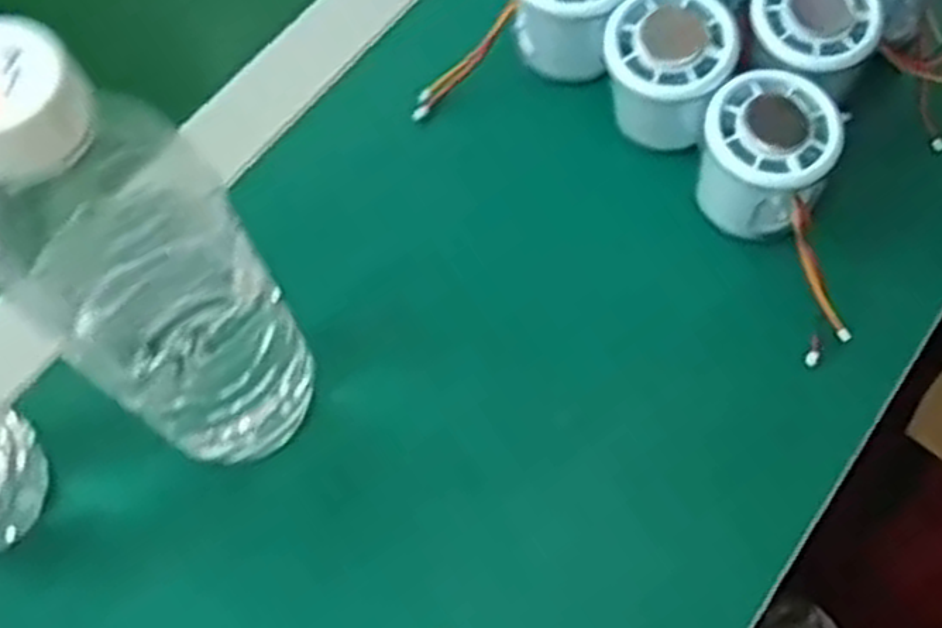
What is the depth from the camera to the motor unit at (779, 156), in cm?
46.3
